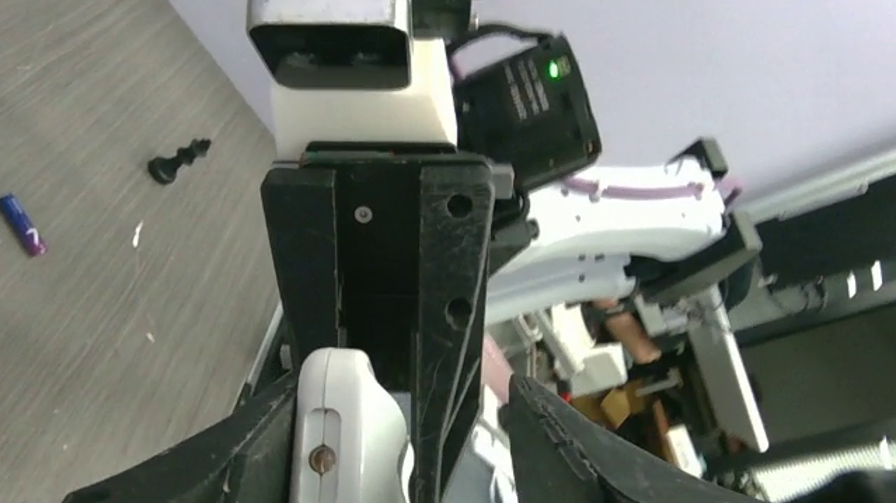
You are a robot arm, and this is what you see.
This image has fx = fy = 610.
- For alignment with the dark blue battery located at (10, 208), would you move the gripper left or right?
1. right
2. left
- 2.
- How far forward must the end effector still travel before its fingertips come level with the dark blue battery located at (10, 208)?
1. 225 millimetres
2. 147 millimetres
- 1.
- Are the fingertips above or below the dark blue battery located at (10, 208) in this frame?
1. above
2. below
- 2.
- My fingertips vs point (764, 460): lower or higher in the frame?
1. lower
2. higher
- 2.
